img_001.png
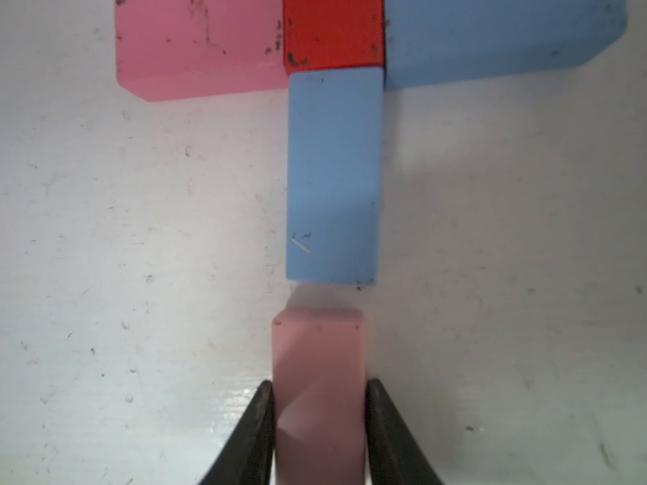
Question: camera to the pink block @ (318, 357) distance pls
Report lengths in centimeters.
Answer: 8.3

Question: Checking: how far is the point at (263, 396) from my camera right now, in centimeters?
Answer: 8.4

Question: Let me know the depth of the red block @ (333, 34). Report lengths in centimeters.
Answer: 8.1

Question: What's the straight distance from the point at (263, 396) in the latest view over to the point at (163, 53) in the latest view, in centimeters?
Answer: 10.9

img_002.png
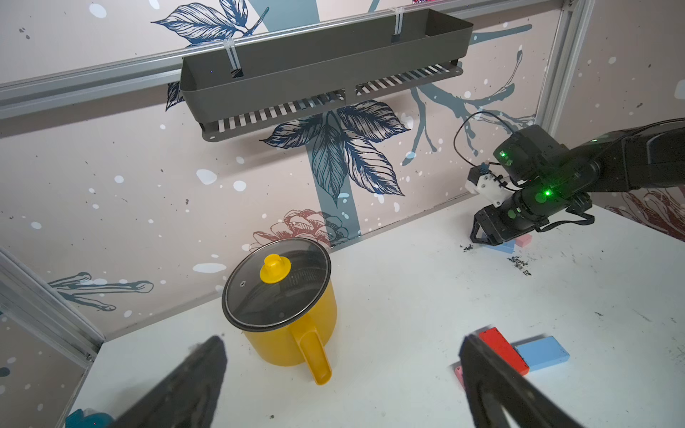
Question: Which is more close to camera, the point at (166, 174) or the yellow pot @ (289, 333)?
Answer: yellow pot @ (289, 333)

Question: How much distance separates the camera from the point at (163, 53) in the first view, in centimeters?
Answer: 8.9

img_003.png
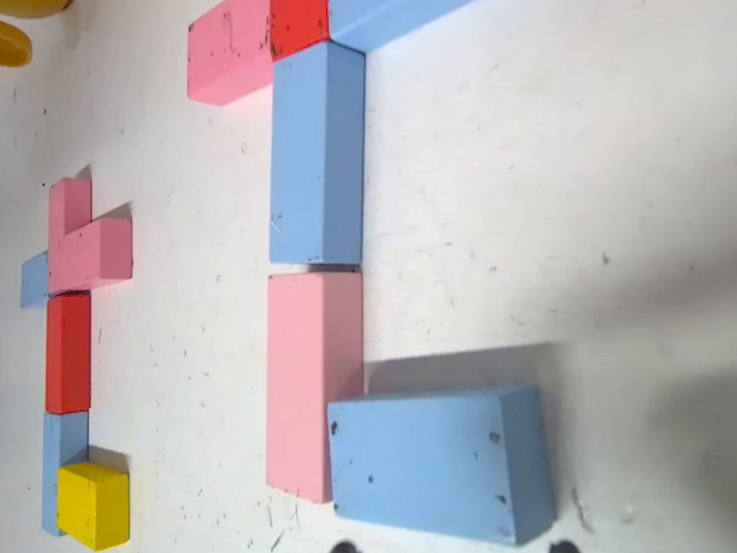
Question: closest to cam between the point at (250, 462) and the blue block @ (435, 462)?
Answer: blue block @ (435, 462)

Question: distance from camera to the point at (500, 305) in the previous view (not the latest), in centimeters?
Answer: 41.5

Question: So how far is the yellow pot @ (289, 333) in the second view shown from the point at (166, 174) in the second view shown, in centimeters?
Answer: 35.0

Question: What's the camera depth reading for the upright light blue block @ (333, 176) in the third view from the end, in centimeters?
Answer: 8.3

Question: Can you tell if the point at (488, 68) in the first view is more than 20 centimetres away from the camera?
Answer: No

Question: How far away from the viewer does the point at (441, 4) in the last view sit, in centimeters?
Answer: 14.4

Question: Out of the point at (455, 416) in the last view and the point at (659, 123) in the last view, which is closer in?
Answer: point at (659, 123) in the last view

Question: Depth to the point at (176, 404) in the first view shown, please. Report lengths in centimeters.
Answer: 11.0

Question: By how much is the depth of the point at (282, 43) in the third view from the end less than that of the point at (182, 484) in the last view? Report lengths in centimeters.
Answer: 18.2

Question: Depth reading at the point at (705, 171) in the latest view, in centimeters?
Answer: 10.0

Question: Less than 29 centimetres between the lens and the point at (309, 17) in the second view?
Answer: No

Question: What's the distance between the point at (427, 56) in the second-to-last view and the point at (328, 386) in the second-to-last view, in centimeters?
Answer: 47.2

